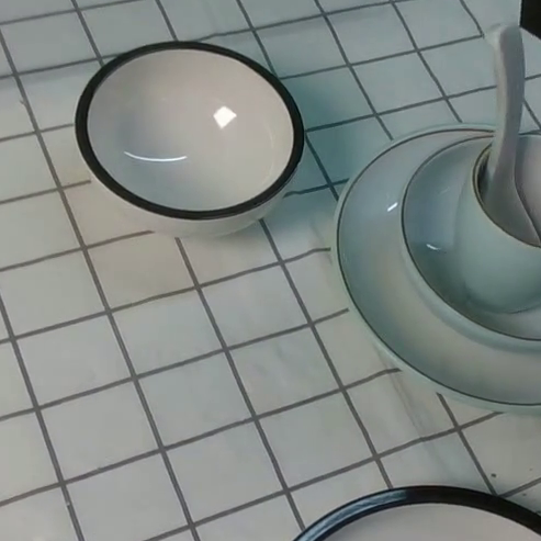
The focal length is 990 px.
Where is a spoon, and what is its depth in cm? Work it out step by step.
Pixel: (503, 202)
Opposite edges: (493, 29), (512, 234)
Apparent span = sqrt((512 - 493)^2 + (234 - 29)^2) = 206 px
Physical span: about 9.7 cm
Depth = focal length * physical span / apparent span = 990 * 9.7 / 206 = 46.6 cm
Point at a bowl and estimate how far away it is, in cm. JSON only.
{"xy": [190, 131], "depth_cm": 53.0}
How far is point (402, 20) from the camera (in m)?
0.633
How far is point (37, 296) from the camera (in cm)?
49.6
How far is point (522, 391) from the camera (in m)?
0.506
